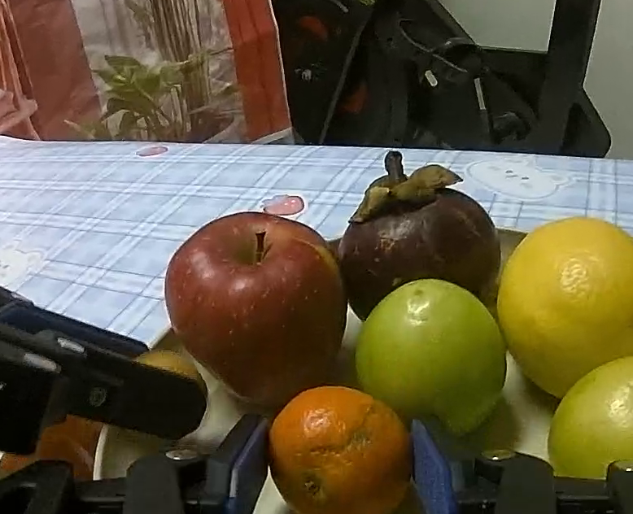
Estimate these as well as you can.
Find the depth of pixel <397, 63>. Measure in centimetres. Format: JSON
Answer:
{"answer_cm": 109.7}
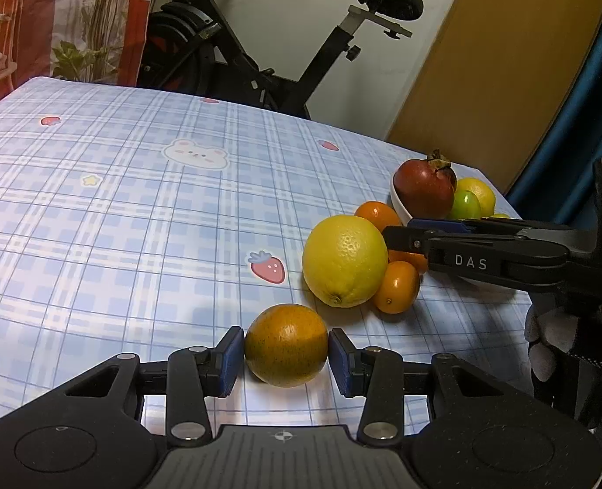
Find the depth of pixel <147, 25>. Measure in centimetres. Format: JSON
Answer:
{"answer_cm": 90.7}
